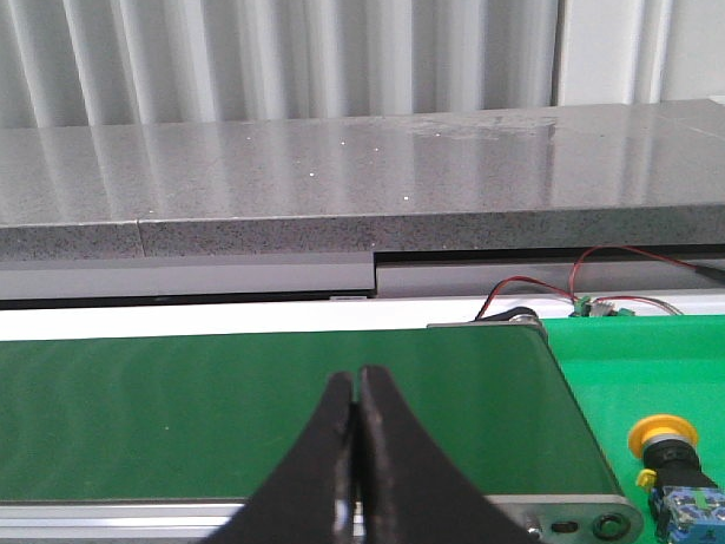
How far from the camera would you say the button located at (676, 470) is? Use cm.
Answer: 32.6 centimeters
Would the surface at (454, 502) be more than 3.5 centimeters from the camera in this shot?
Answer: Yes
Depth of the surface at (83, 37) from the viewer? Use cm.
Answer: 101.6 centimeters
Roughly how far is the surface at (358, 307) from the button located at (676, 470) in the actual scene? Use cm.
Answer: 31.9 centimeters
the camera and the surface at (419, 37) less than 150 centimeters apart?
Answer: Yes
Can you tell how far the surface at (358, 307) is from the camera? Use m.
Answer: 0.582 meters
